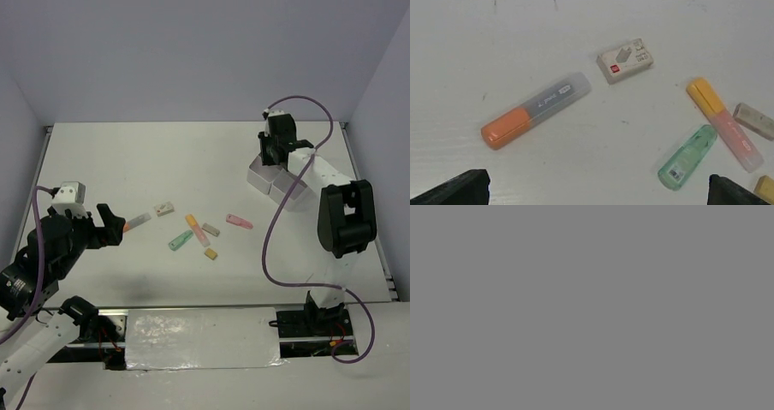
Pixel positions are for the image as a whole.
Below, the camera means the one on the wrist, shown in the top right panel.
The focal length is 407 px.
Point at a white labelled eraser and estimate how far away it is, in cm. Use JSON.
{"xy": [625, 59], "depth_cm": 42.8}
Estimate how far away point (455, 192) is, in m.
0.120
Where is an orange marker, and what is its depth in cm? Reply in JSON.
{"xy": [537, 108], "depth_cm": 39.1}
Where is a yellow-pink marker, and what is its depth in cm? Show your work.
Location: (724, 122)
Endpoints: (692, 80), (757, 167)
Span in the image = sqrt((757 - 692)**2 + (167 - 80)**2) = 109 px
Real span ~ 11.9 cm
Depth = focal length * real span / span in the image = 407 * 11.9 / 109 = 44.4 cm
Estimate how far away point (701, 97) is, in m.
0.442
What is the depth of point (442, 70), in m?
0.391
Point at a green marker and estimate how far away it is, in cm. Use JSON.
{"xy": [686, 155], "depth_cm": 41.8}
